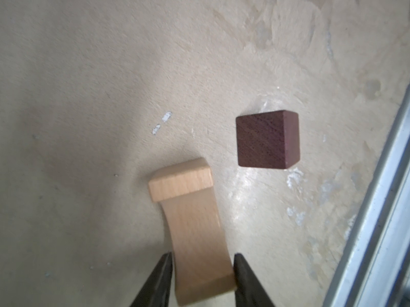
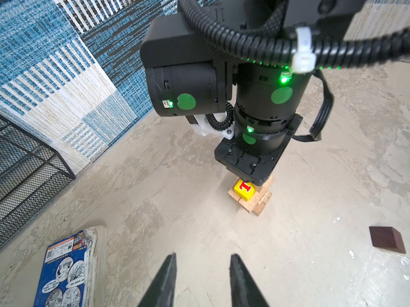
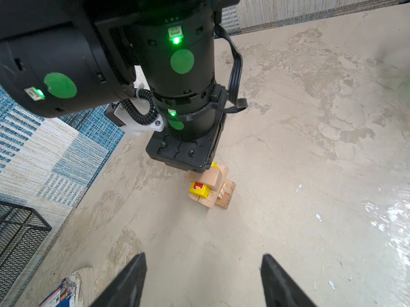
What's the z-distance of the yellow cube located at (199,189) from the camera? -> 0.29 m
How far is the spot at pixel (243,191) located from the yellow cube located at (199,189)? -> 0.10 m
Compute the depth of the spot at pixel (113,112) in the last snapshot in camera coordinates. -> 0.20 m
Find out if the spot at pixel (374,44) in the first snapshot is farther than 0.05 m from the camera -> Yep
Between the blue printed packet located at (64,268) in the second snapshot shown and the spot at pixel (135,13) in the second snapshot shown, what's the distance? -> 0.60 m
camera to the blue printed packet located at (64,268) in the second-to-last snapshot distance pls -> 0.35 m
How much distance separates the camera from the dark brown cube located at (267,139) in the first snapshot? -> 0.10 m
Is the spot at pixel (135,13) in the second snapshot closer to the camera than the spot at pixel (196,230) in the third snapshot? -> Nope
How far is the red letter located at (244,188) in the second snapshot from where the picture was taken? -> 0.30 m
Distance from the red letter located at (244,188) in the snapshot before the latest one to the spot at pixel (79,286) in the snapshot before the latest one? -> 0.35 m
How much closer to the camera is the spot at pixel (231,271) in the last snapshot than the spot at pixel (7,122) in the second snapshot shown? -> 0.06 m
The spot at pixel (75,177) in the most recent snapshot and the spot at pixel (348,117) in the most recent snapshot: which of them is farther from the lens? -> The spot at pixel (75,177) in the most recent snapshot
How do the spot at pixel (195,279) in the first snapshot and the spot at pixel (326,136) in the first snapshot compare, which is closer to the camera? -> The spot at pixel (195,279) in the first snapshot
